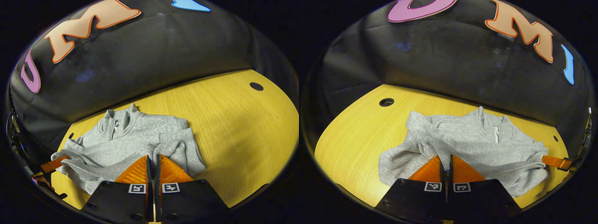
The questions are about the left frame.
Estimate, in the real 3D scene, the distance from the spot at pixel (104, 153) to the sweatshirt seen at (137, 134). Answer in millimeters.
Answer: Approximately 110 millimeters.
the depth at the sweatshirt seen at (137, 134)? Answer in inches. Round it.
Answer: Close to 8 inches.
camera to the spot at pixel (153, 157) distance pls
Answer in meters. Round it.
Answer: That's 0.13 meters.
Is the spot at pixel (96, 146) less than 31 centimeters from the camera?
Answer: Yes.
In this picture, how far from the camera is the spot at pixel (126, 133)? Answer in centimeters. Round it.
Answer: Depth: 24 centimeters.
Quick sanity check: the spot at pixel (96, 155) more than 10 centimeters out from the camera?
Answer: Yes.
